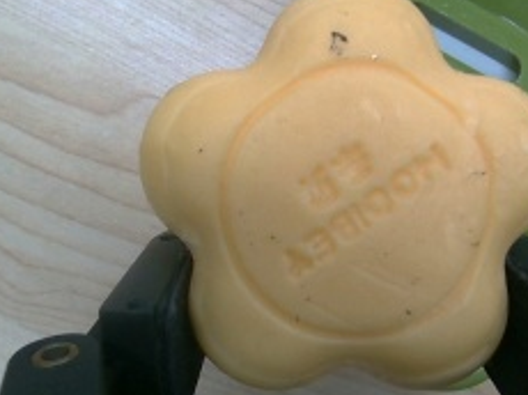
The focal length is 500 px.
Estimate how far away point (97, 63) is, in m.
0.157
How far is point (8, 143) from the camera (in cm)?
15.6
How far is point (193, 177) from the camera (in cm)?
7.2
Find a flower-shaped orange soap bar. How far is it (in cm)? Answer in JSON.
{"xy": [352, 166], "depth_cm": 6.8}
